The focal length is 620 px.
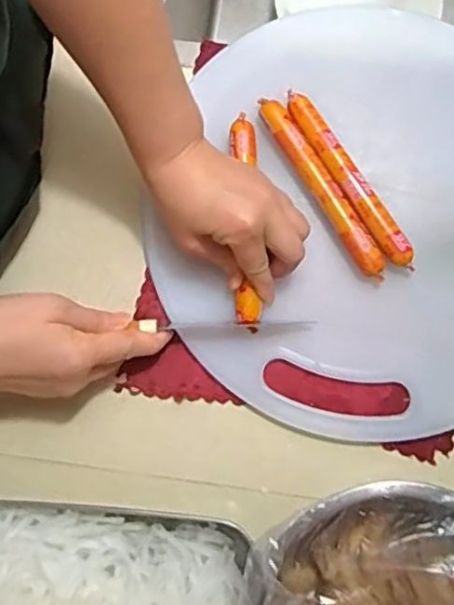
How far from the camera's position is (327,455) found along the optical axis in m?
0.479

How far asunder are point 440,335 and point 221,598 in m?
0.238

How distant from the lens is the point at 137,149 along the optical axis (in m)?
0.406

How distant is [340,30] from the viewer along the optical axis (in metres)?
0.504

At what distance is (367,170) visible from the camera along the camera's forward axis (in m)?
0.496

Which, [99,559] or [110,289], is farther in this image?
[110,289]

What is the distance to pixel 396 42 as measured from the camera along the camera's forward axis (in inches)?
19.54

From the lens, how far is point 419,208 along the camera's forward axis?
489 millimetres

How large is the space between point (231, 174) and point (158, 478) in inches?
8.98

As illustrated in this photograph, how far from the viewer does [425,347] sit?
0.478 meters

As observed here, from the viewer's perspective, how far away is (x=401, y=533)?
1.300ft

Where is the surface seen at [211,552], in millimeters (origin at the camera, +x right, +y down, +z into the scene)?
(-9, 169, 463)

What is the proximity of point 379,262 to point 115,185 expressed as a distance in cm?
22.0

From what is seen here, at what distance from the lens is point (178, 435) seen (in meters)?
0.500

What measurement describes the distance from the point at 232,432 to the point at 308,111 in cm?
25.8

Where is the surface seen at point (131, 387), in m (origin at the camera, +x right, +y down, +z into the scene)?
(-0.071, 0.062, 0.490)

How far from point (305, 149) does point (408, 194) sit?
9.3cm

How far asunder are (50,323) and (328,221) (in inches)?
8.49

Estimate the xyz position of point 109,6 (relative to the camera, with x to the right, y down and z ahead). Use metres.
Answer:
(-0.065, -0.161, 0.324)
